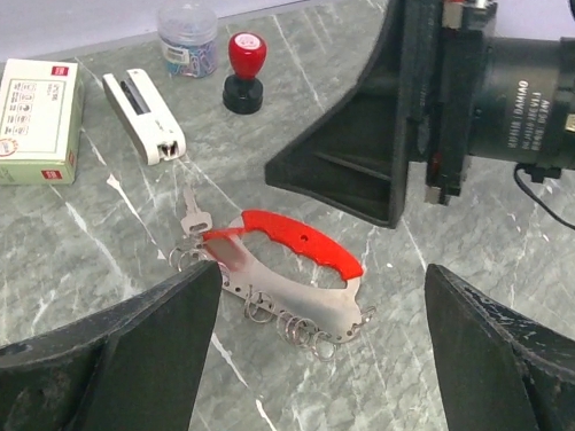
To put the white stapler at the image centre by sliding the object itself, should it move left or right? Right
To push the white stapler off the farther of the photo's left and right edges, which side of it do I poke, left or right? Left
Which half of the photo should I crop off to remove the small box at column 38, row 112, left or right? Left
